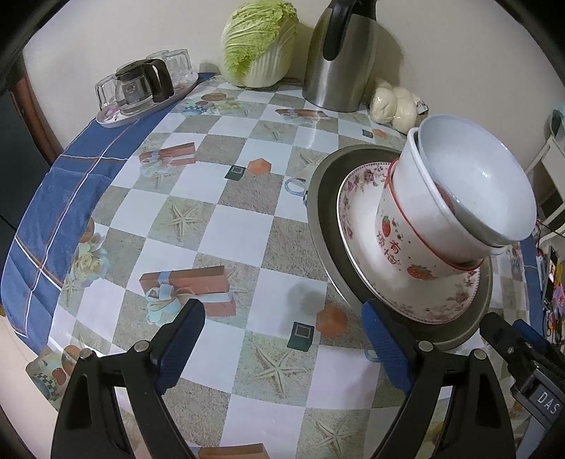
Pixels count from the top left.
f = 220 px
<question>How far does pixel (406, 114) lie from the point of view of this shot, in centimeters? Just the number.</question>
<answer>30.3</answer>
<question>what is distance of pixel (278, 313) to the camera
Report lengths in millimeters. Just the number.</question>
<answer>187</answer>
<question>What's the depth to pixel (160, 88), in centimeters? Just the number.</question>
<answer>29.8</answer>
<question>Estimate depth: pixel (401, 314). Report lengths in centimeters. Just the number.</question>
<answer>13.3</answer>
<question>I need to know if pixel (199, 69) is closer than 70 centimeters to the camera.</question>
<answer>Yes.</answer>
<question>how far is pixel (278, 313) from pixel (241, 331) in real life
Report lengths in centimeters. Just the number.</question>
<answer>3.7</answer>
